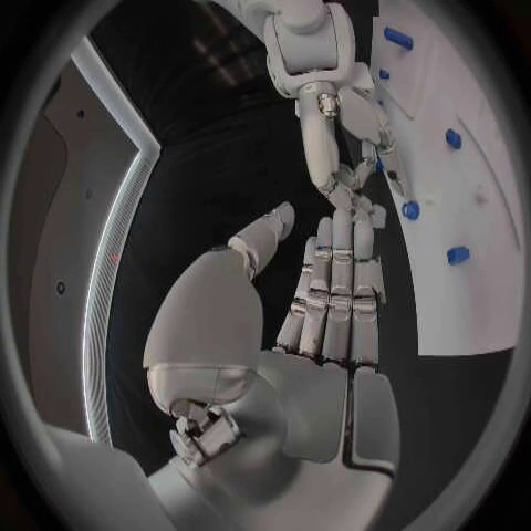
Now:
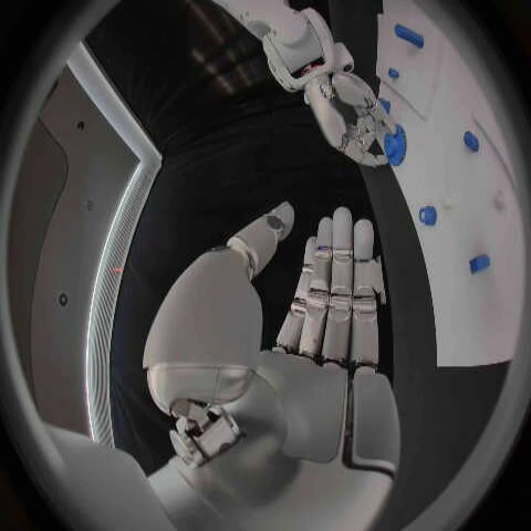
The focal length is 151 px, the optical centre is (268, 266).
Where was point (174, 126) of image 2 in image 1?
[174, 116]
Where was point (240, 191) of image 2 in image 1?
[239, 183]
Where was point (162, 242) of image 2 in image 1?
[160, 231]
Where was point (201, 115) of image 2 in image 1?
[202, 106]
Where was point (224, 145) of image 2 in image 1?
[223, 136]
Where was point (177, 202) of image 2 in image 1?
[176, 192]
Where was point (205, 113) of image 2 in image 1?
[205, 104]
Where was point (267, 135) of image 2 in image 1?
[267, 128]
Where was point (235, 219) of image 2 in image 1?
[233, 210]
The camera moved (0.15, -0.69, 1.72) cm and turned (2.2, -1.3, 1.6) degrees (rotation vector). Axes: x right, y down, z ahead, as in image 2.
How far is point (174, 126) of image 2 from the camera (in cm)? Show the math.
In image 1: (174, 116)
Lens distortion: too large to triangulate
Depth: about 107.6 cm
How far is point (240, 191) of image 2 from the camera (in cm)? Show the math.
In image 1: (239, 183)
Lens distortion: too large to triangulate
Depth: about 80.1 cm
